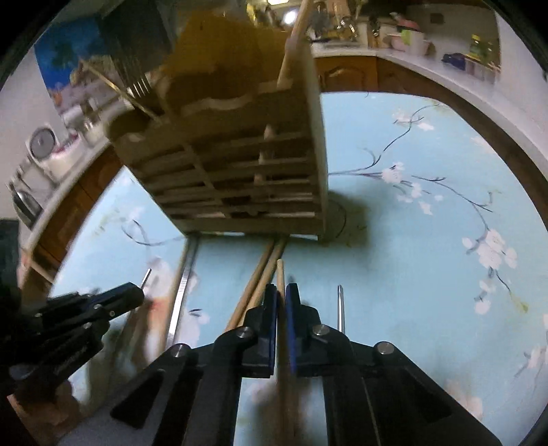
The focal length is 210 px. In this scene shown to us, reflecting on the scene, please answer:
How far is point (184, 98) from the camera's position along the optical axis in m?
0.095

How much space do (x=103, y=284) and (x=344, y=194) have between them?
0.296 m

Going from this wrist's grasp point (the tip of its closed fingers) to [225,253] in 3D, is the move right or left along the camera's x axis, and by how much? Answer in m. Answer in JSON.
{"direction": "left", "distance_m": 0.046}

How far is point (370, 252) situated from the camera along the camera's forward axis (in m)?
0.146

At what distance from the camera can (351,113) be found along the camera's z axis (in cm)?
28.5

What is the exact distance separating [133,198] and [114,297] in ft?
0.765

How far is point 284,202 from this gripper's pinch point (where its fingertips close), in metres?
0.060

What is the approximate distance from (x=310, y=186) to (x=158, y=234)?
0.182m

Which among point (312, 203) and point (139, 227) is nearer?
point (312, 203)

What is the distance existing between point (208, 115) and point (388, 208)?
15.4 centimetres

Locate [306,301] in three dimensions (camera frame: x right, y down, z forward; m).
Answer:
(0.019, 0.044, 0.137)

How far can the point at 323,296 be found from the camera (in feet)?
0.444

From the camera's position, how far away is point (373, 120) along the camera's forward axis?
261 millimetres

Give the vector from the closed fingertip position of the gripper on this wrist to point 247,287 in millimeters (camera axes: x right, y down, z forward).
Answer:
(-24, 2, 23)

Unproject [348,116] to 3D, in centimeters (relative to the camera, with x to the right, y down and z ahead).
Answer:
(11.1, -18.6, 28.0)

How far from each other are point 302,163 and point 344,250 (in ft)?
0.242

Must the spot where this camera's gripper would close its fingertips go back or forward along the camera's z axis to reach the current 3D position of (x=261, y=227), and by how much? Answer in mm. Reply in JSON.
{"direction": "forward", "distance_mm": 36}

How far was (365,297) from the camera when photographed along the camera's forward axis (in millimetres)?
127

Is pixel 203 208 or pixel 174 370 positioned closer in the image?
pixel 174 370

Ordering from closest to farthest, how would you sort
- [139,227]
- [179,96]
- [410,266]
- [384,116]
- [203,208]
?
[179,96] < [410,266] < [203,208] < [139,227] < [384,116]

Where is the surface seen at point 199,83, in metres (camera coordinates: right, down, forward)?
(-0.050, -0.097, 0.102)

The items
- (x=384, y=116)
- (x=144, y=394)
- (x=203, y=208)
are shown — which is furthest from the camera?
(x=384, y=116)

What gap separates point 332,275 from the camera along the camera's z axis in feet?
0.469

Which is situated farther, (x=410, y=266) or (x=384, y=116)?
(x=384, y=116)

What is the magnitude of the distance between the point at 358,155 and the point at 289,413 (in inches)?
9.75

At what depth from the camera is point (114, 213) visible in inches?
11.32

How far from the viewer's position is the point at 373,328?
0.113 m
